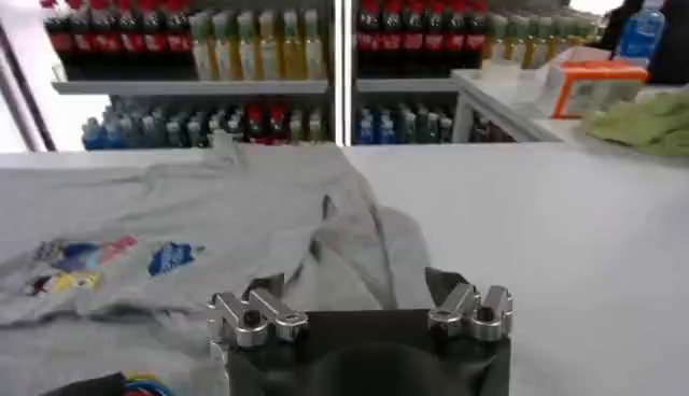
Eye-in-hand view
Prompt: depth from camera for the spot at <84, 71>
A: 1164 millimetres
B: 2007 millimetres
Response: A

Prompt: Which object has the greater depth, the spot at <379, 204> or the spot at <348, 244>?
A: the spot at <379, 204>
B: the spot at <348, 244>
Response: A

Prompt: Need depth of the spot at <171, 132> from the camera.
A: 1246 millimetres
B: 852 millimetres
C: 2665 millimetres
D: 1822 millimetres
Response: A

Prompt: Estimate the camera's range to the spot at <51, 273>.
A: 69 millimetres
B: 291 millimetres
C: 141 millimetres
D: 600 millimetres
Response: B

